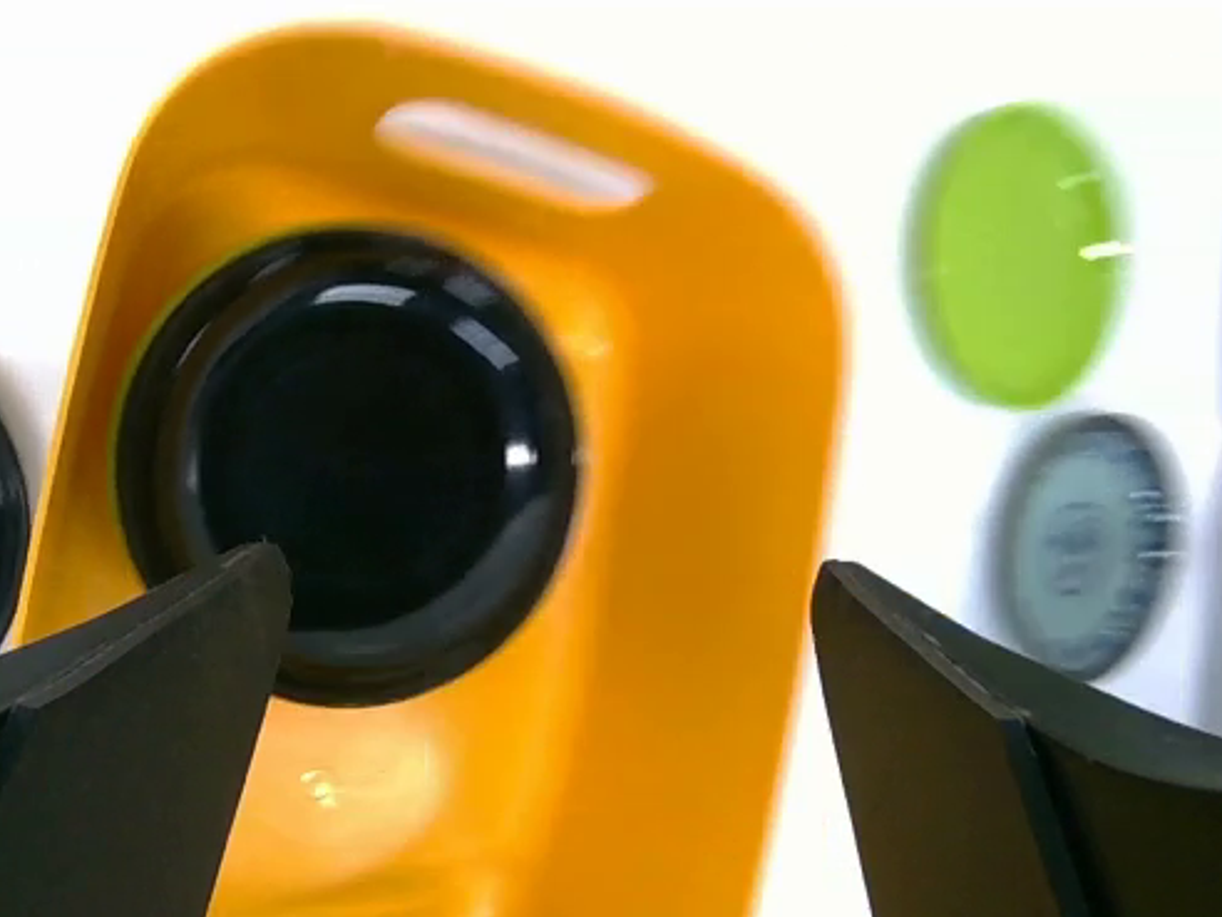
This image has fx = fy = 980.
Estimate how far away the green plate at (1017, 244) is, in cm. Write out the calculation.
Physical size ≈ 14.9 cm
Opposite edges: (1020, 105), (1020, 406)
Size in the image = 406 - 105 = 301 px
Depth = focal length * physical size / size in the image = 980 * 14.9 / 301 = 48.5 cm
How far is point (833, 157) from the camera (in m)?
0.431
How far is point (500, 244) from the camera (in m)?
0.344
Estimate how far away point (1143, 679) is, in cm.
59.2
